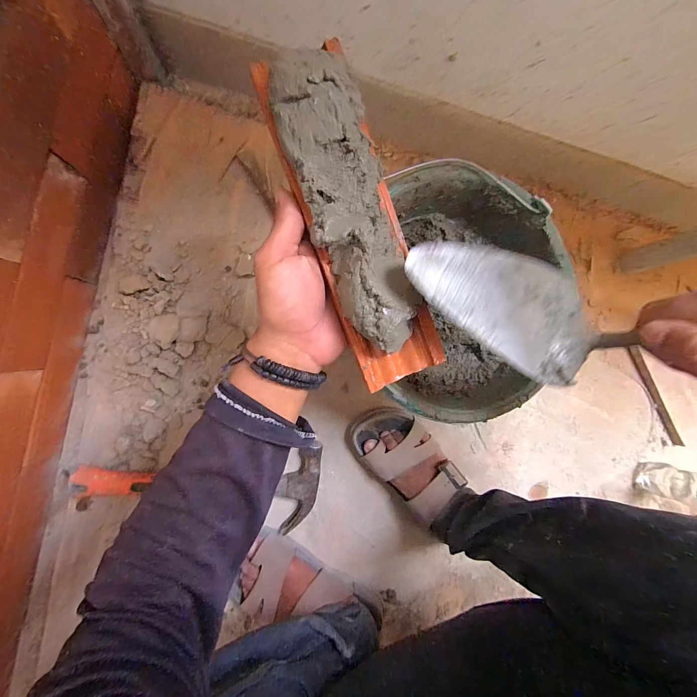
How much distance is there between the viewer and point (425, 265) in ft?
0.648

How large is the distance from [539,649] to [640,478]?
0.461 metres

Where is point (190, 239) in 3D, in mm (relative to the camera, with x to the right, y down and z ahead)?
(-223, -153, 446)

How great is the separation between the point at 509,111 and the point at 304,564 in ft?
2.199

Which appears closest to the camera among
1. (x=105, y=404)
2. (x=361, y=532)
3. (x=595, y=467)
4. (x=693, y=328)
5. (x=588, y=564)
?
(x=693, y=328)

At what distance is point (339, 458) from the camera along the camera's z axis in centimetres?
48.5

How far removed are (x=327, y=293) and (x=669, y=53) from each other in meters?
0.425

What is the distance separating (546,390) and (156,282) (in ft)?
2.054

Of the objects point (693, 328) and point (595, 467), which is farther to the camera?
point (595, 467)

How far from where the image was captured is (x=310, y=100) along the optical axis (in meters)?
0.187

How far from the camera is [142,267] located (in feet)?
1.390

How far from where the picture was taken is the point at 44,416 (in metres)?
0.390

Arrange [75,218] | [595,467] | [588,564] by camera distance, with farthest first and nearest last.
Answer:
[595,467] → [75,218] → [588,564]

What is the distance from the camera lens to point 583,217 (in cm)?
54.3

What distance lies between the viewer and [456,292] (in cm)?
20.3

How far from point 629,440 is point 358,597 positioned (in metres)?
0.542

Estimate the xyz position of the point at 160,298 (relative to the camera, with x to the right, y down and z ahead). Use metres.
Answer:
(-0.251, -0.067, 0.423)

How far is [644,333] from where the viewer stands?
0.207 metres

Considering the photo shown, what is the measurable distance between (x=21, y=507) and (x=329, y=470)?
37.9 centimetres

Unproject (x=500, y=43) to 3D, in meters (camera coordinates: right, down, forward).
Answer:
(0.161, -0.323, 0.335)

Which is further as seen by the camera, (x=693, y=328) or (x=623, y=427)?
(x=623, y=427)

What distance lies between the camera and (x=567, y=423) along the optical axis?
545mm

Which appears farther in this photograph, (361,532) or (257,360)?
(361,532)
